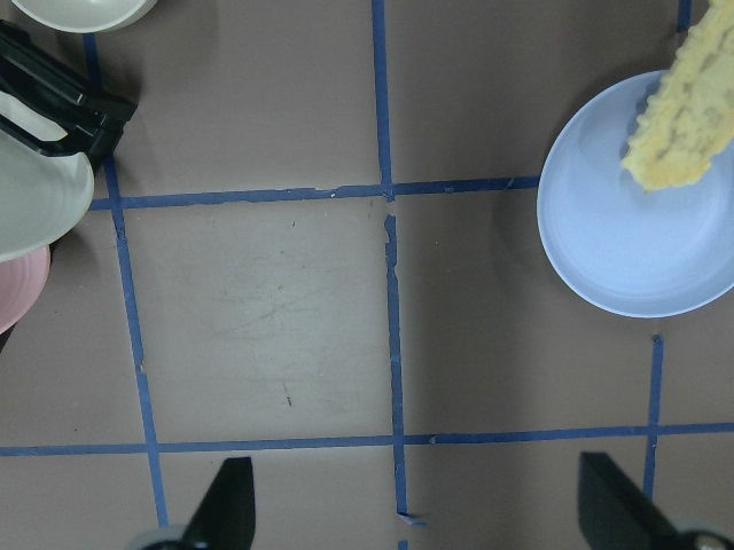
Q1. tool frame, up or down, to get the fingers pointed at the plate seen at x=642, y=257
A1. up

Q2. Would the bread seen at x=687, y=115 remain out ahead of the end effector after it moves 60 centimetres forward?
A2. No

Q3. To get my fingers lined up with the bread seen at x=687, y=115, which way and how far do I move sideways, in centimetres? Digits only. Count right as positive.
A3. +22.6

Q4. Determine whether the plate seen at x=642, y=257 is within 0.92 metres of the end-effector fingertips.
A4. Yes

